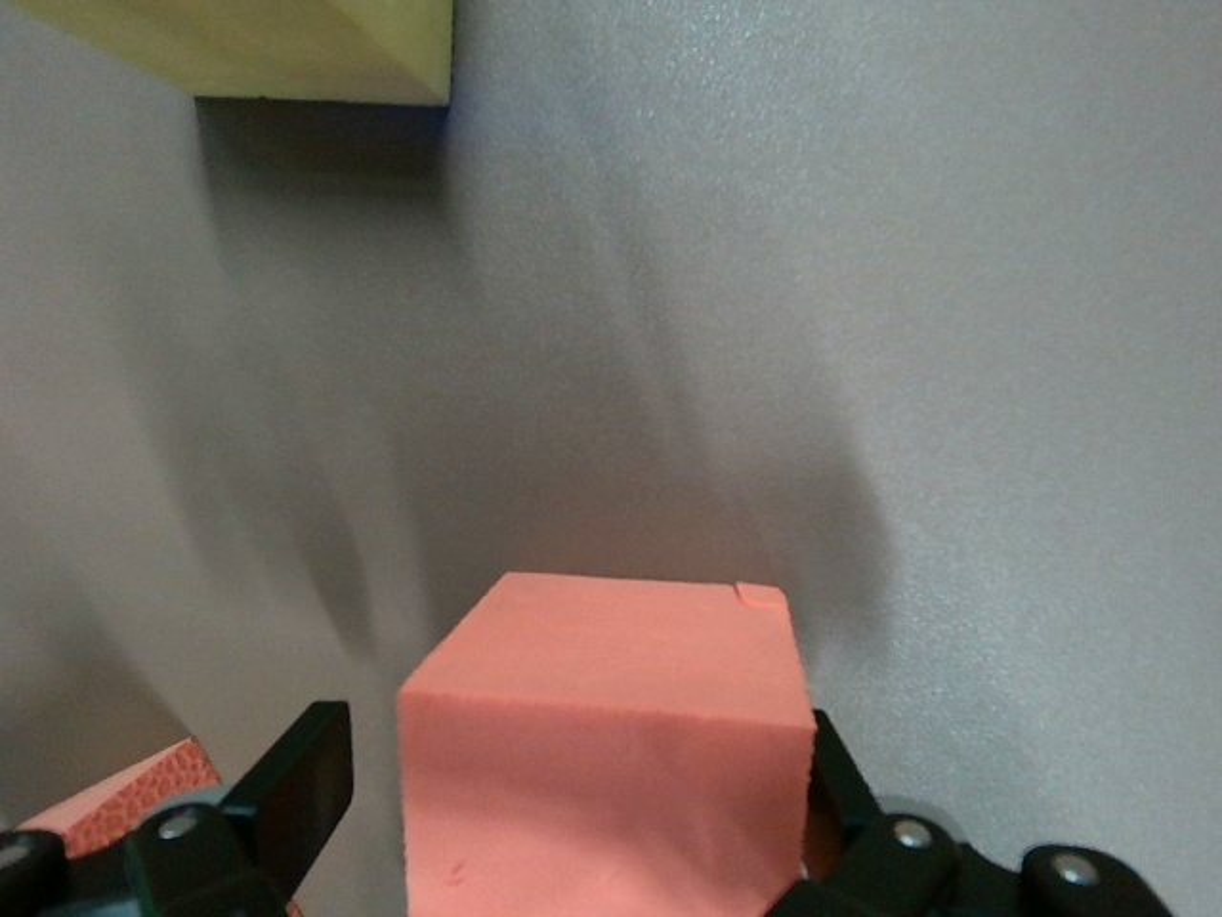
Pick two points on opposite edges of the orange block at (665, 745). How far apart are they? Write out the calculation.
Actual span ≈ 6.1 cm
Opposite edges: (401, 745), (812, 745)
Span in the image = 812 − 401 = 411 px
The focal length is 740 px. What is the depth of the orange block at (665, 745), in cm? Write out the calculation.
Depth = focal length × actual span / span in the image = 740 × 6.1 / 411 = 11.0 cm
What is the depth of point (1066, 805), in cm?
16.0
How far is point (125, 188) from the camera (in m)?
0.169
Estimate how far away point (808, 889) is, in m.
0.086
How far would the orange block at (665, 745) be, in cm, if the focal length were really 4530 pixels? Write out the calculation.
Depth = focal length × actual span / span in the image = 4530 × 6.1 / 411 = 67.2 cm
